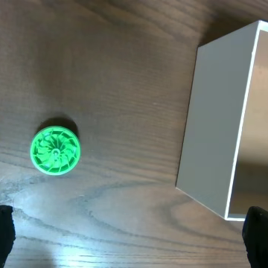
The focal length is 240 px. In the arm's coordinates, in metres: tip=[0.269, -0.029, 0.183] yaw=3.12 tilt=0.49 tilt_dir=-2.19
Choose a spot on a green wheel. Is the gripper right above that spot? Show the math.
Green wheel: pixel (56, 151)
Going straight down, the gripper lands at: (78, 156)
Gap right in the image ≈ -0.022 m
Gap up in the image ≈ 0.006 m
Image right, in the arm's axes = (cos(yaw), sin(yaw)) = (cos(3.12), sin(3.12)) = (-1.000, 0.022)
Image up, in the arm's axes = (-sin(yaw), cos(yaw)) = (-0.022, -1.000)
Move = gap right × image right + gap up × image up = -0.022 × (-1.000, 0.022) + 0.006 × (-0.022, -1.000) = (0.022, -0.006) m
New position = tip + move = (0.269, -0.029) + (0.022, -0.006) = (0.291, -0.035) m
Distance to move = √(0.022² + (-0.006)²) = 0.023 m
Lined up (within 0.02 m)? 0.023 ≥ 0.02, so no
